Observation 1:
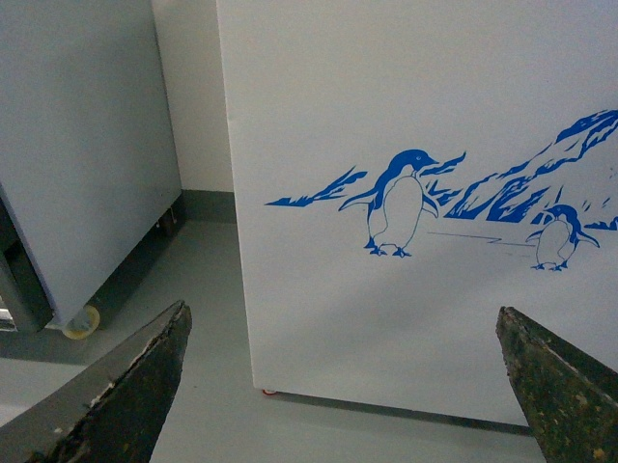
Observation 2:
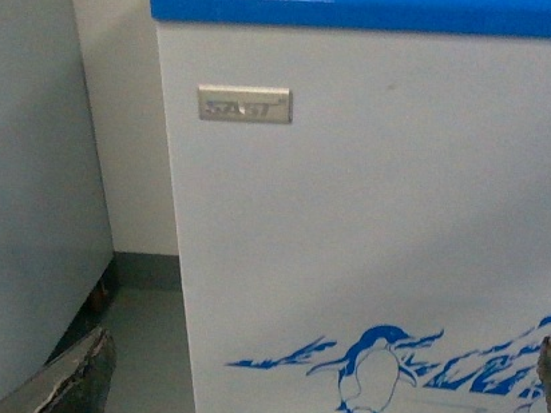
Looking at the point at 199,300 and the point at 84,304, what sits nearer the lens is the point at 199,300.
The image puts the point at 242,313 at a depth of 503 mm.
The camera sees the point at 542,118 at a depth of 375 mm.
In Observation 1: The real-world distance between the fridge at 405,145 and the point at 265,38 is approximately 162 mm.
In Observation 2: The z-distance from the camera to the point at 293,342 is 510 mm.
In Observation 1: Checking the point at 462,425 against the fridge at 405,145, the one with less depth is the fridge at 405,145.
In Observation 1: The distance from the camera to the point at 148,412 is 79 mm.
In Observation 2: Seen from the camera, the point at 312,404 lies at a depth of 548 mm.
